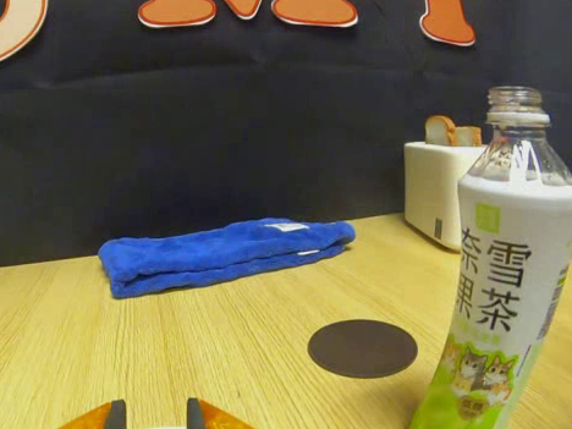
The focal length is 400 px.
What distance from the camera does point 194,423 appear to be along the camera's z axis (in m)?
0.115

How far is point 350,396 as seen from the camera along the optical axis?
0.796ft

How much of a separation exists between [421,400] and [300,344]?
0.129 m

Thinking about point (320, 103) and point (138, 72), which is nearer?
point (138, 72)

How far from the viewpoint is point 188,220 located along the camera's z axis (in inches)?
24.79

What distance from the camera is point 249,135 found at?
2.037 ft

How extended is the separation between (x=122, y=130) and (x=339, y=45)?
1.320ft

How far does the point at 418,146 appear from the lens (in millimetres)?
573

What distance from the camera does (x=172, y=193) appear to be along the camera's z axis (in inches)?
23.92

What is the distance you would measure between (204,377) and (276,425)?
0.279 ft

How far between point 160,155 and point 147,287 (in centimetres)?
25.1

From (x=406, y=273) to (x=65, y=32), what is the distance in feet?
2.039

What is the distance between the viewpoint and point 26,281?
0.478 meters

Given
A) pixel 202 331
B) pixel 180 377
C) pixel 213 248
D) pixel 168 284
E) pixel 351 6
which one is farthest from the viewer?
pixel 351 6

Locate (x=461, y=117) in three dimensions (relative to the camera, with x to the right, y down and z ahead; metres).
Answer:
(0.391, -0.229, 0.759)

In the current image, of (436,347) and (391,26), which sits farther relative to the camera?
(391,26)

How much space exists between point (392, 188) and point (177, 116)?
1.383ft

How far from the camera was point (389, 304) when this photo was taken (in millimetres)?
389

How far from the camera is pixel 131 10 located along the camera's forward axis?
503mm

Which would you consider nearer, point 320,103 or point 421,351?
point 421,351

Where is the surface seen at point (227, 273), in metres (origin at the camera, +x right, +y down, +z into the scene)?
(-0.073, 0.085, 0.493)

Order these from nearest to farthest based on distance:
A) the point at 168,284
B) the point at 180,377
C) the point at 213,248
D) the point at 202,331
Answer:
1. the point at 180,377
2. the point at 202,331
3. the point at 168,284
4. the point at 213,248

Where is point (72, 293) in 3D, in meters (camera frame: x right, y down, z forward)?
(-0.273, 0.118, 0.442)
